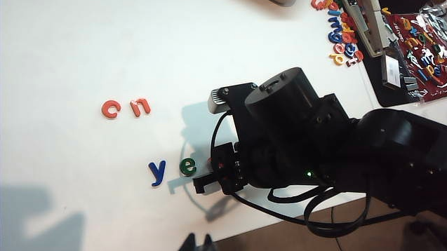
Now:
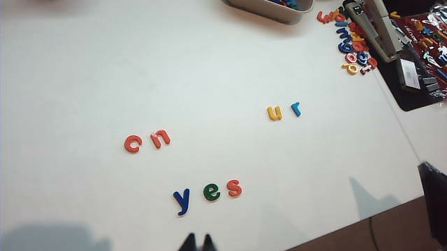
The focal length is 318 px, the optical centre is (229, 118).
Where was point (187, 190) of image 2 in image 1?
[163, 162]
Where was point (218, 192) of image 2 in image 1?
[194, 167]
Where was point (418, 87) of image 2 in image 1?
[399, 85]
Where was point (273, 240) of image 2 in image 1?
[243, 219]
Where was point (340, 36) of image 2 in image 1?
[331, 25]
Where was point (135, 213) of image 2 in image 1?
[108, 180]
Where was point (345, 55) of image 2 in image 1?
[334, 45]
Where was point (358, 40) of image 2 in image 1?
[348, 31]
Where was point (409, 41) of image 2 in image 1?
[396, 39]
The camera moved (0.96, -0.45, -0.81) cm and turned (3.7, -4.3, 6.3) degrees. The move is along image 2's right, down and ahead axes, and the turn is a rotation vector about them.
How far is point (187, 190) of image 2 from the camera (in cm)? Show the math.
Same point in image 1: (163, 162)
Lens distortion: small
Without the rotation = (163, 162) rotated by (-3.7, 4.3, -6.3) degrees = (193, 188)
Shift in x = 193 - 187 = 6 px, too small to triangulate
Estimated depth ≈ 44.4 cm
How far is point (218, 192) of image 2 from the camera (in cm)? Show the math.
Same point in image 1: (194, 167)
Lens distortion: small
Without the rotation = (194, 167) rotated by (-3.7, 4.3, -6.3) degrees = (224, 190)
Shift in x = 224 - 218 = 6 px, too small to triangulate
Estimated depth ≈ 45.6 cm
